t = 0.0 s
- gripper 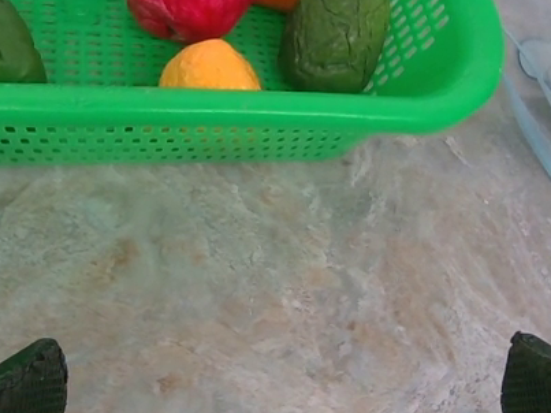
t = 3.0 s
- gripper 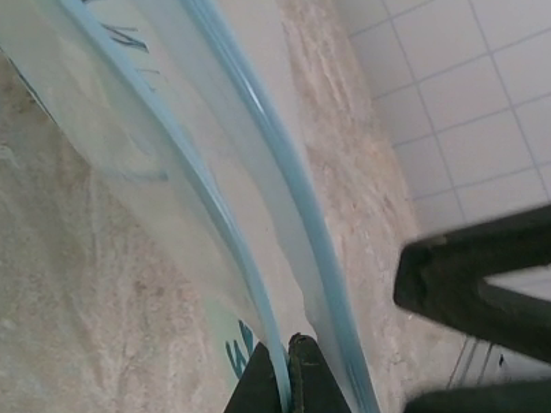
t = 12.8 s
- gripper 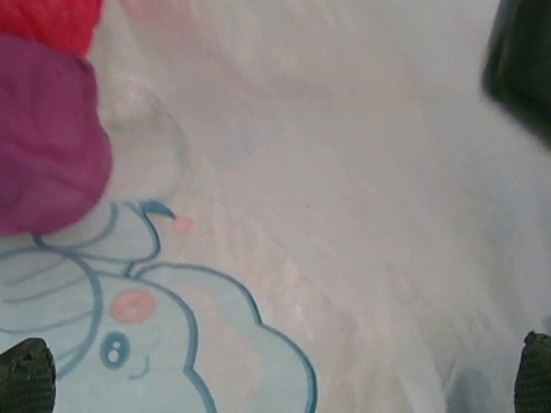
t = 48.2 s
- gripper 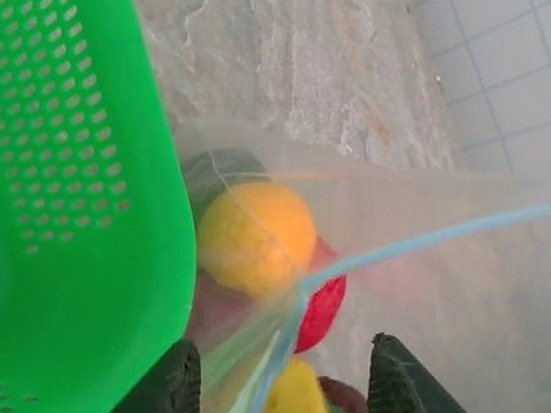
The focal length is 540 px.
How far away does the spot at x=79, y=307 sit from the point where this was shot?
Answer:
0.21 m
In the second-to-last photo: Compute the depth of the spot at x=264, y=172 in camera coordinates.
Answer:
0.36 m
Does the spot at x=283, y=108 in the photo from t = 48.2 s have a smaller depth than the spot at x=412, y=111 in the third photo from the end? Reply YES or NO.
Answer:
YES
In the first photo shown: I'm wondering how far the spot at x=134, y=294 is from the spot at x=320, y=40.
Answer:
0.15 m
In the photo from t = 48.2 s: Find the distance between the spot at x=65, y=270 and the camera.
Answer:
0.22 m
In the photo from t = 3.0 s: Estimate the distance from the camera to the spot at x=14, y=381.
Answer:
0.22 m
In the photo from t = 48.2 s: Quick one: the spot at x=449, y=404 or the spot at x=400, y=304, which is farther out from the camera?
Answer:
the spot at x=400, y=304
